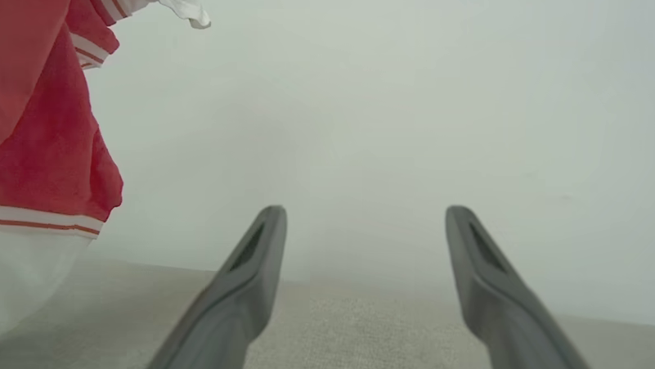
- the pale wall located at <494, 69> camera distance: 49.0 centimeters
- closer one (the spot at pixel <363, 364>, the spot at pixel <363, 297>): The spot at pixel <363, 364>
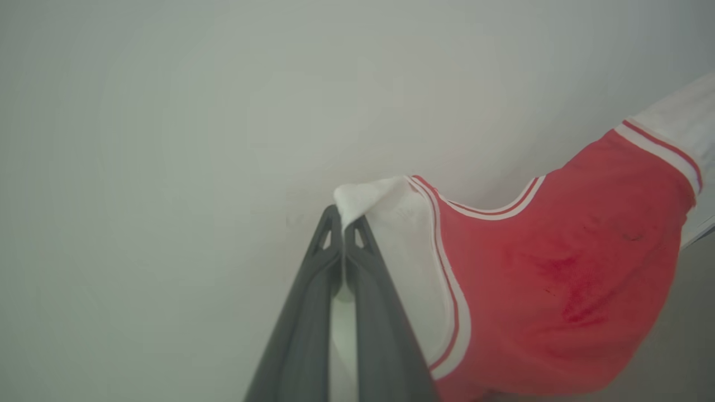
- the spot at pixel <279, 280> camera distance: 32.7 centimeters
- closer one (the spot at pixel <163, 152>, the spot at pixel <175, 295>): The spot at pixel <163, 152>
